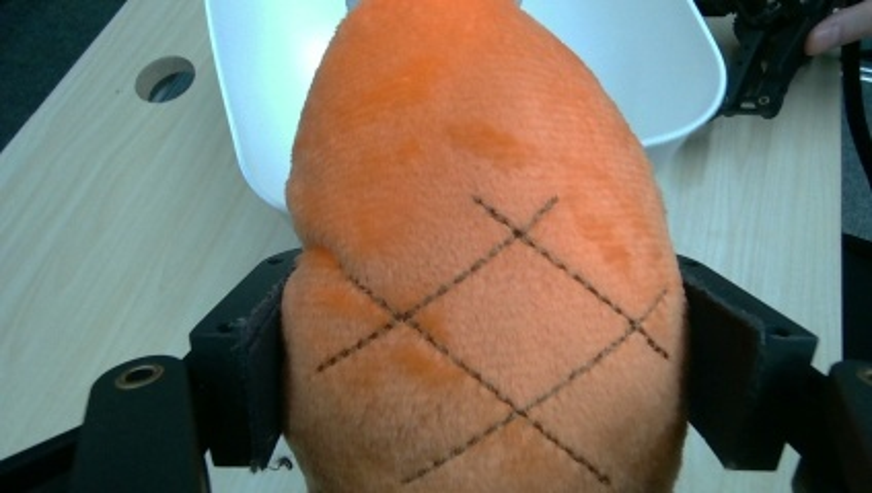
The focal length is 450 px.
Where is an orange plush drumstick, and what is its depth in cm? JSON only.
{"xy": [482, 307], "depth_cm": 6.1}
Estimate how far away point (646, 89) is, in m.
0.205
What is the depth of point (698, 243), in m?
0.295
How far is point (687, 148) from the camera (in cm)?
32.3
